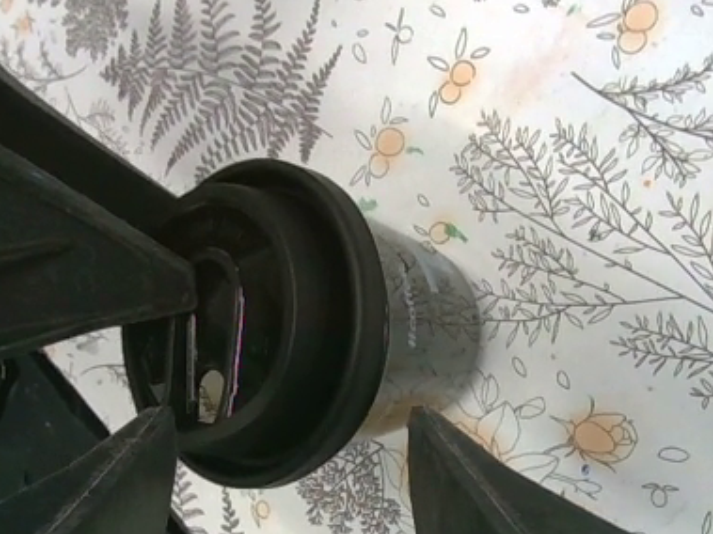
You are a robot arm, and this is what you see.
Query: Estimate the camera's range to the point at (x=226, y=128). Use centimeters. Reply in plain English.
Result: The depth is 34.4 cm.
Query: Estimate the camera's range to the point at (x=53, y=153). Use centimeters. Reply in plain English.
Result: The depth is 22.6 cm.
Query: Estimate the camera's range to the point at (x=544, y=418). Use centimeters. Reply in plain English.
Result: The depth is 25.0 cm.
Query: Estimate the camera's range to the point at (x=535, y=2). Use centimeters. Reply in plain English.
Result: The depth is 26.9 cm.
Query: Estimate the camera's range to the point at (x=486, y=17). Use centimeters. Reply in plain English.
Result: The depth is 27.9 cm.
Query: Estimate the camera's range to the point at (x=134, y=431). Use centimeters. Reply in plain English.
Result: The depth is 12.1 cm.
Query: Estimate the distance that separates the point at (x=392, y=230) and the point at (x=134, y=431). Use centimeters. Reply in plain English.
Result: My estimate is 18.1 cm.
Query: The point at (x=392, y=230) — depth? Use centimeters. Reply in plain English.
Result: 28.9 cm from the camera.
